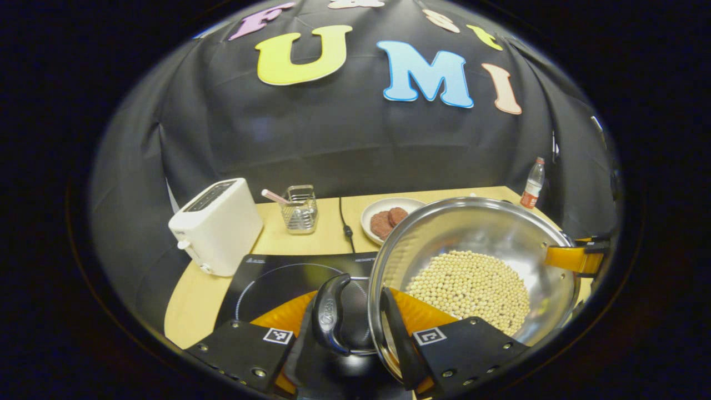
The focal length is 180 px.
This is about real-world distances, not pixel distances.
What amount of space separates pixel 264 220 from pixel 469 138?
0.843m

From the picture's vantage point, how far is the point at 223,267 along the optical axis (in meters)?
0.287

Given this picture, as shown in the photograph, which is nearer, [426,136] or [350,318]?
[350,318]

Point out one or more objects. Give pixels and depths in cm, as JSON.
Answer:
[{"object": "cooktop", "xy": [278, 274], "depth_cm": 28.1}]

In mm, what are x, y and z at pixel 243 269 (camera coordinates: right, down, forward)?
(-225, 149, 283)

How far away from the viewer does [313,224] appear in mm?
482

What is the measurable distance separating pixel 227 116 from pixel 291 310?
67.7 centimetres

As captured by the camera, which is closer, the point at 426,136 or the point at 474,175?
the point at 426,136

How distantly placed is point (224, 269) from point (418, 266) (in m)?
0.386

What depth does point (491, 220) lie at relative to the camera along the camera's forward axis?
8.08 inches

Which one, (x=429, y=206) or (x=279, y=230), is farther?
(x=279, y=230)

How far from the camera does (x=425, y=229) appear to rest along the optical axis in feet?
0.664

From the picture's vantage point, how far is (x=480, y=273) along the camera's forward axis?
0.181 meters

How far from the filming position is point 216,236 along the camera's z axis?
27.6cm

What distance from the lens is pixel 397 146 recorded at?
57.4 centimetres

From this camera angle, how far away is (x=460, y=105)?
482mm

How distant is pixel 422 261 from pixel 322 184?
50.2 cm

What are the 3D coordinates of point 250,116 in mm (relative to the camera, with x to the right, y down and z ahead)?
(-352, -332, 449)
